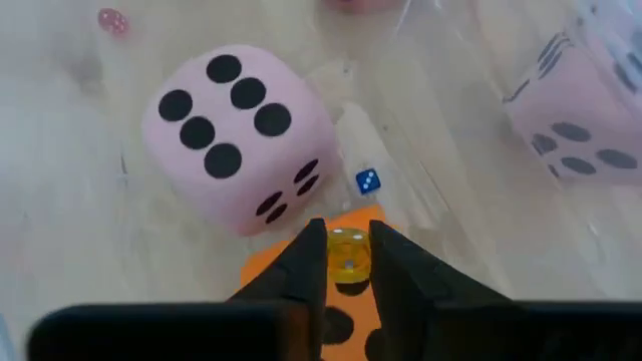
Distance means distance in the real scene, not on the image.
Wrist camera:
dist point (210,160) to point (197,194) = 1.7 cm
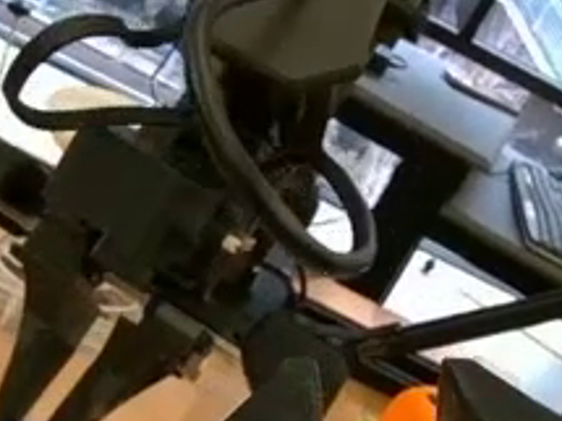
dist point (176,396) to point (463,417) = 56.4 cm
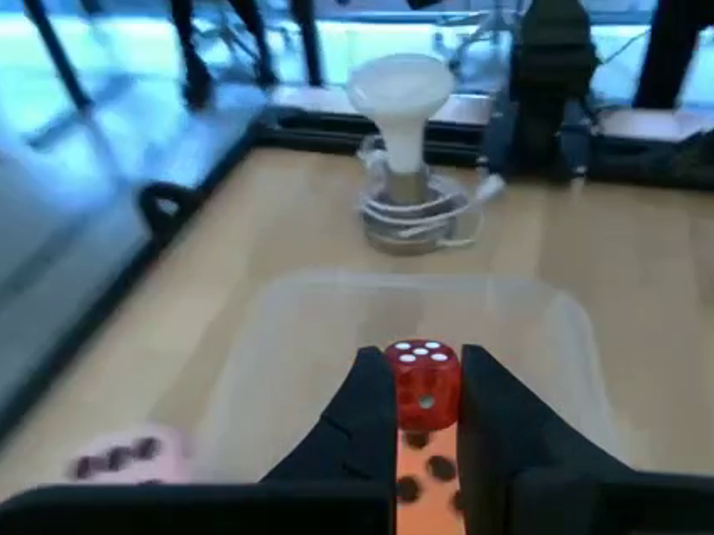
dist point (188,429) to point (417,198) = 31.8 cm
